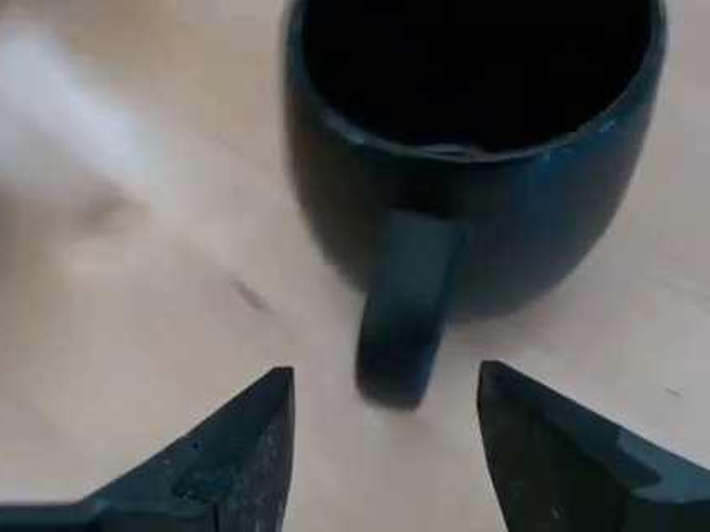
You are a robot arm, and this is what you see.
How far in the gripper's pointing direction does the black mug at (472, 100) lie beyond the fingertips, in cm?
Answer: 11.3 centimeters
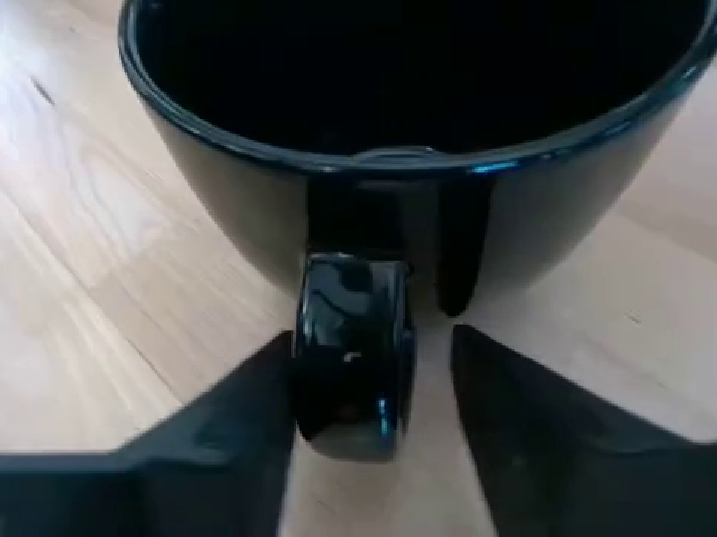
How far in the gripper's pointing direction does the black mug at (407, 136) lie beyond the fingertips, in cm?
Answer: 8.0 centimeters
